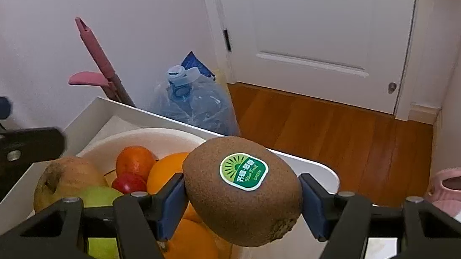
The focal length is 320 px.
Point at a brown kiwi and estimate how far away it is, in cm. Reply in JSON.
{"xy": [256, 217], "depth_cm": 11.0}
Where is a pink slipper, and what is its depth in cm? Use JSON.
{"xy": [452, 187], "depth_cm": 50.7}
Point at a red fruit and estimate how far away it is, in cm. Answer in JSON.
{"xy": [126, 183], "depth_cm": 24.1}
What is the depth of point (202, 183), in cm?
11.9
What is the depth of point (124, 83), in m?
0.970
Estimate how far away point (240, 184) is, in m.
0.114
